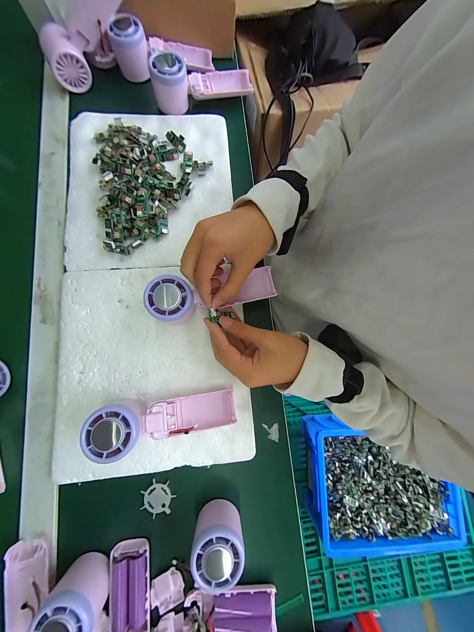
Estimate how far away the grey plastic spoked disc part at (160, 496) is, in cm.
27.0
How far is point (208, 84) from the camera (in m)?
0.326
